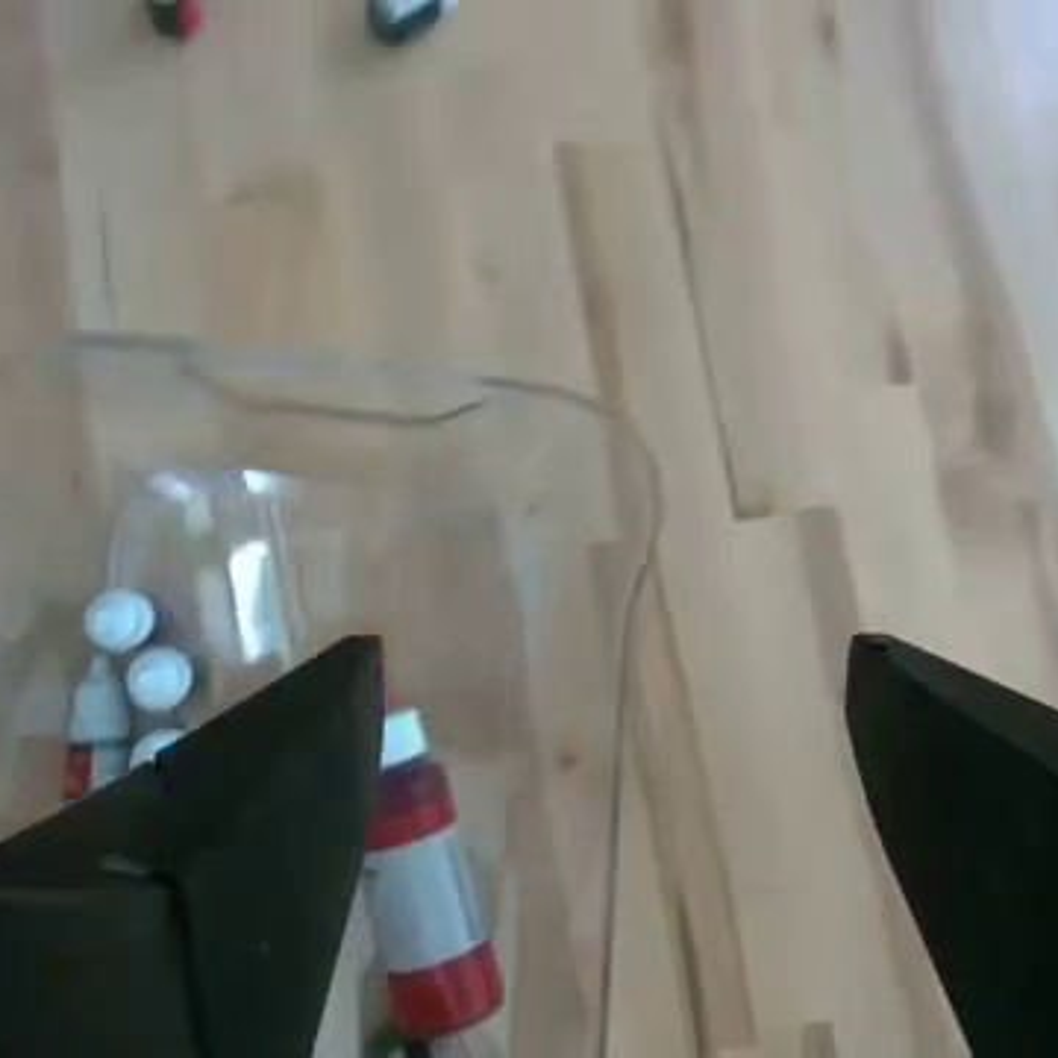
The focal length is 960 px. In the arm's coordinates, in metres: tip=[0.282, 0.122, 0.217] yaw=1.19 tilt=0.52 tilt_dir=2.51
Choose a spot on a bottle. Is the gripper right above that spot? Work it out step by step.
Bottle: pixel (418, 886)
Spot straight below the gripper: (488, 671)
Error right in the image ≈ -0.023 m
Error up in the image ≈ -0.063 m
Image right, in the arm's axes = (cos(yaw), sin(yaw)) = (cos(1.19), sin(1.19)) = (0.372, 0.928)
Image up, in the arm's axes = (-sin(yaw), cos(yaw)) = (-0.928, 0.372)
Move = error right × image right + error up × image up = -0.023 × (0.372, 0.928) + (-0.063) × (-0.928, 0.372) = (0.050, -0.045) m
Target = tip + move = (0.282, 0.122) + (0.050, -0.045) = (0.332, 0.077) m
Length of the move = √(0.050² + (-0.045)²) = 0.067 m
Lined up (within 0.02 m)? 0.067 ≥ 0.02, so no
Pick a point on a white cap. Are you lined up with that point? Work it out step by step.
White cap: pixel (119, 618)
Spot straight below the gripper: (488, 671)
Error right in the image ≈ -0.110 m
Error up in the image ≈ 0.015 m
Image right, in the arm's axes = (cos(yaw), sin(yaw)) = (cos(1.19), sin(1.19)) = (0.372, 0.928)
Image up, in the arm's axes = (-sin(yaw), cos(yaw)) = (-0.928, 0.372)
Move = error right × image right + error up × image up = -0.110 × (0.372, 0.928) + 0.015 × (-0.928, 0.372) = (-0.055, -0.097) m
Target = tip + move = (0.282, 0.122) + (-0.055, -0.097) = (0.227, 0.025) m
Length of the move = √((-0.055)² + (-0.097)²) = 0.112 m
Lined up (within 0.02 m)? 0.112 ≥ 0.02, so no
